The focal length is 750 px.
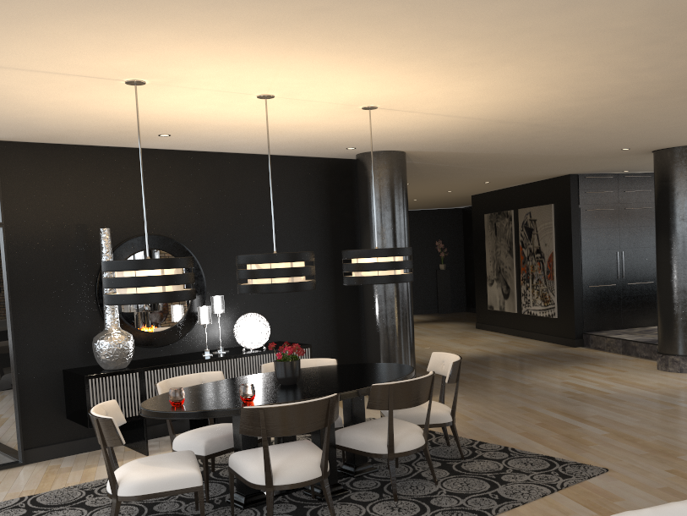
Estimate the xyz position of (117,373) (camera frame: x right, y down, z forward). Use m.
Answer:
(-1.90, 0.97, 6.31)

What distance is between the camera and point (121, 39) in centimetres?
375

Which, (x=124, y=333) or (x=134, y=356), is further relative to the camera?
(x=134, y=356)

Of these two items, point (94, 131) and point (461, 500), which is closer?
point (461, 500)

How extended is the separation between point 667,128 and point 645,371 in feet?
10.8

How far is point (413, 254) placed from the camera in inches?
770

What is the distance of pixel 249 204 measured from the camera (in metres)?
7.80

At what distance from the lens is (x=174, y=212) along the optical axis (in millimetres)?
7306

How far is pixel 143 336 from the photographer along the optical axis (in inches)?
277

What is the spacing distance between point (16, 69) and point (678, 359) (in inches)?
308

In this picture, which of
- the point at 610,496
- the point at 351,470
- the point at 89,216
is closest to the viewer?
the point at 610,496

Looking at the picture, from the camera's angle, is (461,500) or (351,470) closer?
(461,500)

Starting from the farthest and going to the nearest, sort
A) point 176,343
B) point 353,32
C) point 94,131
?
point 176,343, point 94,131, point 353,32

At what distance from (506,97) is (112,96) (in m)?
2.75

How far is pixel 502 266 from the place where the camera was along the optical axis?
45.7 feet

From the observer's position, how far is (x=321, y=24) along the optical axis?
143 inches

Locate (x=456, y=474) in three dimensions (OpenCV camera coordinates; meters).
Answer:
(0.82, 1.57, 5.29)

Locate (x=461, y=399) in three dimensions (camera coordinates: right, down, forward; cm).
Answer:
(130, 155, 805)

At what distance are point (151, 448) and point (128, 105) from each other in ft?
10.2

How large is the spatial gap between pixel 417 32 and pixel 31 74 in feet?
7.18

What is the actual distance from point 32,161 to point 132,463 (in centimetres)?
316

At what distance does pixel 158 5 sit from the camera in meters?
3.29

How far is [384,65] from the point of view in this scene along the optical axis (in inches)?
175
